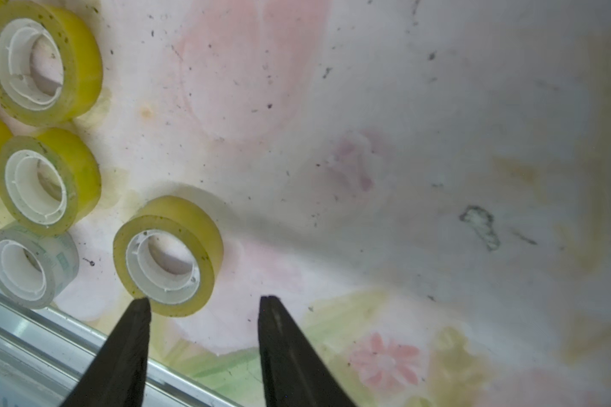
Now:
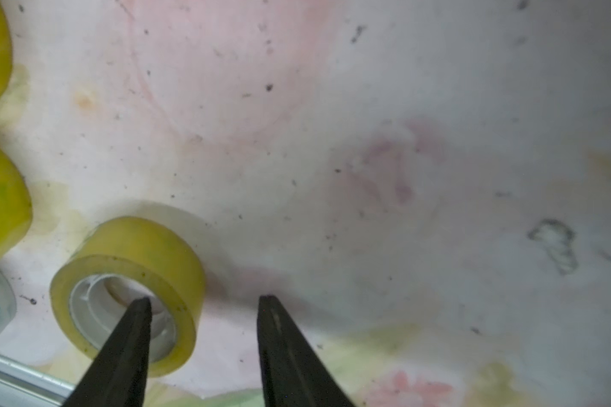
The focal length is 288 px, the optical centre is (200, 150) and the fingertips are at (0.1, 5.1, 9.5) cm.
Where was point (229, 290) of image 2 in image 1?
[240, 257]
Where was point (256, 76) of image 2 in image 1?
[261, 98]
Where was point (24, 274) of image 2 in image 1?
[88, 240]
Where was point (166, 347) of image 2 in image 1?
[191, 289]
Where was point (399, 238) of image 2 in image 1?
[365, 218]
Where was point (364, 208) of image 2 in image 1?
[338, 194]
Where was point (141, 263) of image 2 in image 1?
[179, 222]
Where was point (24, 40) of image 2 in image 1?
[111, 71]
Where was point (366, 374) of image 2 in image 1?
[348, 336]
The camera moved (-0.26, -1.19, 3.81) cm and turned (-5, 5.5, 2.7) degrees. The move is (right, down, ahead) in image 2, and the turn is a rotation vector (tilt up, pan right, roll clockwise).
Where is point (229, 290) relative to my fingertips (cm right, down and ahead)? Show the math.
Match in image 1: (240, 257)
Lens distortion: small
With the camera's turn undone = (240, 257) rotated by (5, -5.5, -2.7) degrees = (216, 227)
Parallax in y = 227 - 290 = -63 px
Pixels from centre = 227 - 150 = 77 px
Depth = (focal length * move down - pixels from centre * move ahead) / parallax = (288 * (-1.19) - 77 * 3.81) / (-63) = (-342.72 - 293.37) / (-63) = -636.09 / (-63) = 10.1 cm
Right of the camera ≈ 1.0 cm
Down from the camera ≈ 4.6 cm
From the fingertips = (right, down, depth) - fingertips = (1.0, 4.6, 10.1) - (0.1, 5.1, 9.5) = (0.9, -0.5, 0.6) cm
Between the fingers? maybe
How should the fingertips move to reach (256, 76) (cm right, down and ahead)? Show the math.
Match in image 1: (261, 98)
Lens distortion: small
With the camera's turn undone = (261, 98) rotated by (5, -5.5, -2.7) degrees = (230, 70)
Parallax in x = 230 - 256 = -26 px
Pixels from centre = 230 - 200 = 30 px
Depth = (focal length * move right - pixels from centre * move ahead) / parallax = (288 * (-0.26) - 30 * 3.81) / (-26) = (-74.88 - 114.3) / (-26) = -189.18 / (-26) = 7.3 cm
Right of the camera = (x - centre x) * depth / focal length = (256 - 200) * 7.3 / 288 = 1.4 cm
Down from the camera = (y - centre y) * depth / focal length = (76 - 150) * 7.3 / 288 = -1.9 cm
From the fingertips = (right, down, depth) - fingertips = (1.4, -1.9, 7.3) - (0.1, 5.1, 9.5) = (1.3, -7.0, -2.2) cm
Between the fingers? no
